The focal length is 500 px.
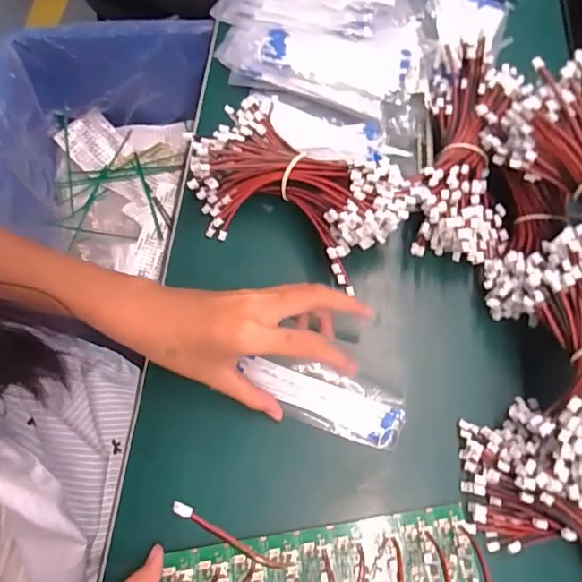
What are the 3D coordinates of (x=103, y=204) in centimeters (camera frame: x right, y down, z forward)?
(-28.1, -12.9, 75.3)

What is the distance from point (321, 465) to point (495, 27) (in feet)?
1.499

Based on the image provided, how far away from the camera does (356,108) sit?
0.443 m

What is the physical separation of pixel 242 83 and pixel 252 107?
0.230 feet

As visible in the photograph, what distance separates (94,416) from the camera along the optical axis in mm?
419

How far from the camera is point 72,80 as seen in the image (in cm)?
72.0

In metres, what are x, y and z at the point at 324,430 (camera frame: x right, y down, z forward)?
(0.024, 0.098, 0.355)

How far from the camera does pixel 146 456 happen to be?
1.111 ft

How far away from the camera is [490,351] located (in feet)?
1.306

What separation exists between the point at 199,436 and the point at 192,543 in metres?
0.067

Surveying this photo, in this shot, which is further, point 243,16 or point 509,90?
point 243,16

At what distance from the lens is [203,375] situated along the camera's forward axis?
0.332 metres

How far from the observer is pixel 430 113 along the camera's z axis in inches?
17.02

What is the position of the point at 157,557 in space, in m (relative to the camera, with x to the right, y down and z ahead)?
(-0.084, 0.167, 0.315)

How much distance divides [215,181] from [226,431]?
186mm

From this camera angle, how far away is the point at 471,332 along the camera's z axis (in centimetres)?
40.4

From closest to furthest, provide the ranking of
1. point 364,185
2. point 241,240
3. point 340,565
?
point 340,565
point 364,185
point 241,240

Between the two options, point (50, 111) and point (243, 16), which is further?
point (50, 111)

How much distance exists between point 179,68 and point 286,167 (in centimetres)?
45.2

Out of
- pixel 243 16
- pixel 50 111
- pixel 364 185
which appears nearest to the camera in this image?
pixel 364 185

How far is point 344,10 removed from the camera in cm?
48.1

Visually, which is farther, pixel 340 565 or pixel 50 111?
pixel 50 111

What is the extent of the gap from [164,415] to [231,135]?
0.696ft
